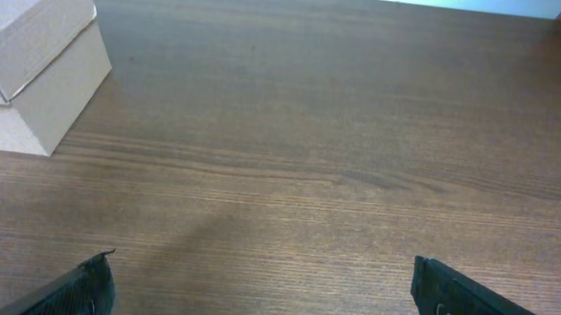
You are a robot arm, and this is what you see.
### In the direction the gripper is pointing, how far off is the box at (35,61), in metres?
0.166 m or so.

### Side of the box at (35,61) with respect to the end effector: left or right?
Left, no doubt.

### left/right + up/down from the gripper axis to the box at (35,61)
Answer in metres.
You'd move 0.173 m left and 0.042 m up.

